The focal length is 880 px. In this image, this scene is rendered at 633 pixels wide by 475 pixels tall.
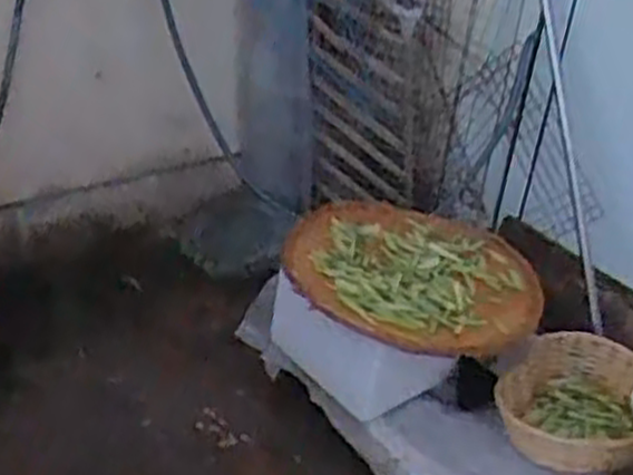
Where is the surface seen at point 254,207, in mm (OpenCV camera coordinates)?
(-152, -72, 2161)

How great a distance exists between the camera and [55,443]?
1.73 metres

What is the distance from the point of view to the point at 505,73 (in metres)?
1.76

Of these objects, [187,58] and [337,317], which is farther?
[187,58]

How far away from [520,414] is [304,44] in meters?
1.06

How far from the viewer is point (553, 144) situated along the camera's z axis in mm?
1824

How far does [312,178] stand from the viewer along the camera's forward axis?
2291 mm

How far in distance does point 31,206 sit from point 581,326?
1.34m

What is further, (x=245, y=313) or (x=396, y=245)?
(x=245, y=313)

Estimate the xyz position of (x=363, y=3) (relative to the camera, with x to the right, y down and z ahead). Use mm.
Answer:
(107, -526, 1978)

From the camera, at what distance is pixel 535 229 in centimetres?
181.6

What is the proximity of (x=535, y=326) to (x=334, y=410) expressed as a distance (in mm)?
412

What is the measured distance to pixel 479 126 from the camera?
5.914ft

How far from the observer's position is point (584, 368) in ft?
5.29

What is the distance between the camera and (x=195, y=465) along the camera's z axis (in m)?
1.73

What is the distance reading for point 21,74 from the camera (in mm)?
2315

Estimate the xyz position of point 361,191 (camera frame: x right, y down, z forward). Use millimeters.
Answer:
(112, -115, 2177)

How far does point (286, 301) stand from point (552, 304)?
1.751 feet

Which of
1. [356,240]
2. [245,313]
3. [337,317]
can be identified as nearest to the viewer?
[337,317]

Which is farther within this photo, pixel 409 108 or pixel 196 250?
pixel 196 250

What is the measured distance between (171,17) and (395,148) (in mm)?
637

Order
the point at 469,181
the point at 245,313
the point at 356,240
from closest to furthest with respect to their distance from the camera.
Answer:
the point at 356,240 → the point at 469,181 → the point at 245,313

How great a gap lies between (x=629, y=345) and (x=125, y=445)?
3.239 feet
